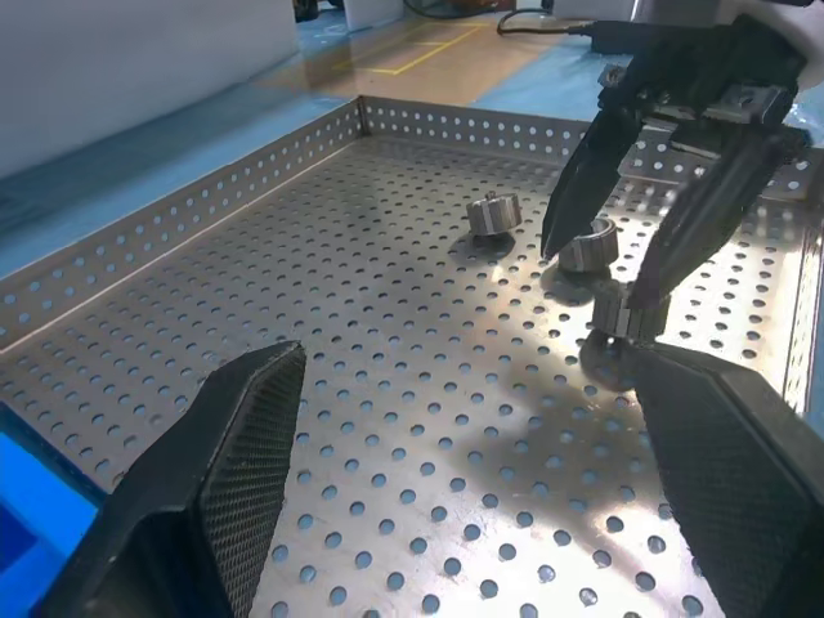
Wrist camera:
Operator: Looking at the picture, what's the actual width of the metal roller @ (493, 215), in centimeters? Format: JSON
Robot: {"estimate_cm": 3.5}
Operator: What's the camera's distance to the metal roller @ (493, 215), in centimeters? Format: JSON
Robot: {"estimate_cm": 33.8}
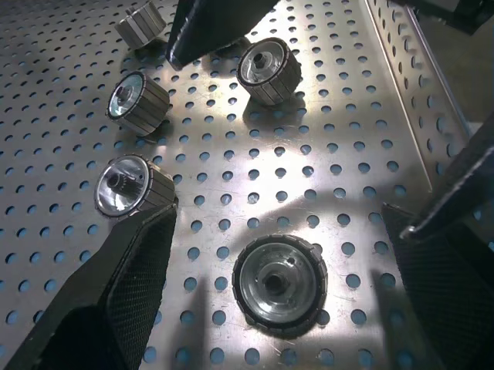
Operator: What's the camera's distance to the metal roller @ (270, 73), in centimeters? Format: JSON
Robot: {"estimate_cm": 17.6}
